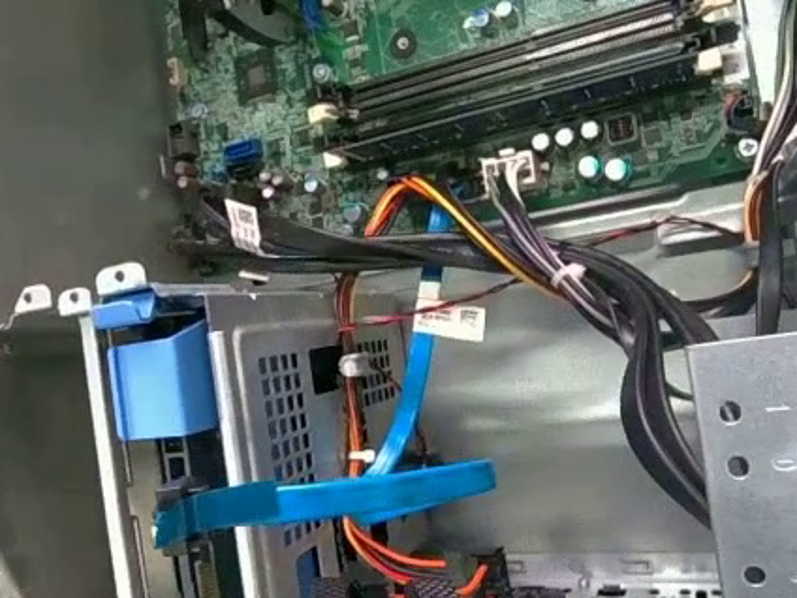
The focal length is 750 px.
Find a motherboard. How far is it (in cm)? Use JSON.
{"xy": [450, 23], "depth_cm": 30.4}
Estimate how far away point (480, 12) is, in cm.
29.2
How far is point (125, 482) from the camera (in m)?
0.213
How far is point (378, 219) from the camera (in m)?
0.278
